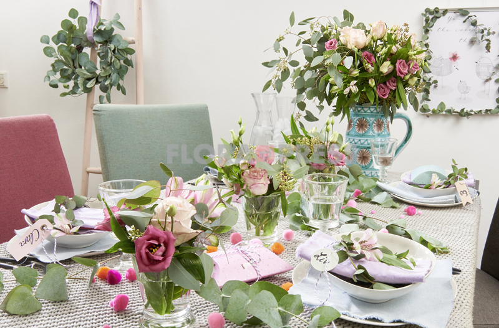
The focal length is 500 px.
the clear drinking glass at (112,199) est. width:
8.4 centimeters
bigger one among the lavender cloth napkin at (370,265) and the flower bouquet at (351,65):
the flower bouquet
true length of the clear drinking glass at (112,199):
16.1 centimeters
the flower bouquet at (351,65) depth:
129.5 centimeters
